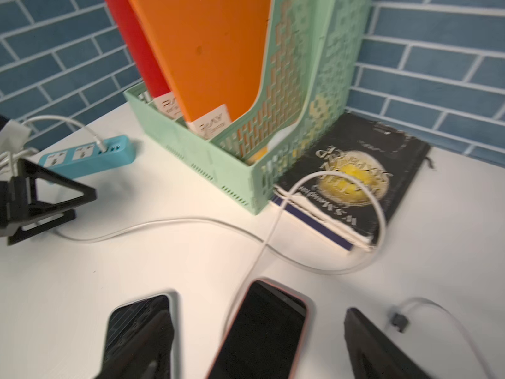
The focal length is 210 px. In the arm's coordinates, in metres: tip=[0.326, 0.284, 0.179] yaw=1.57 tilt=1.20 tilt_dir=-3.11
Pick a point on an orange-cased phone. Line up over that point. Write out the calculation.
Orange-cased phone: at (261, 331)
Going straight down, the gripper lands at: (264, 361)
Offset right in the picture: about -0.002 m
Offset up in the picture: about 0.023 m
Picture right, in the arm's axes = (cos(yaw), sin(yaw)) = (cos(1.57), sin(1.57)) = (0.001, 1.000)
Picture up, in the arm's axes = (-sin(yaw), cos(yaw)) = (-1.000, 0.001)
Move = offset right * picture right + offset up * picture up = -0.002 * (0.001, 1.000) + 0.023 * (-1.000, 0.001) = (-0.023, -0.002) m
New position = tip + move = (0.326, 0.284) + (-0.023, -0.002) = (0.303, 0.282) m
Distance to move = sqrt((-0.023)^2 + (-0.002)^2) = 0.023 m
Lined up before the move (within 0.02 m)? 0.023 >= 0.02, so no
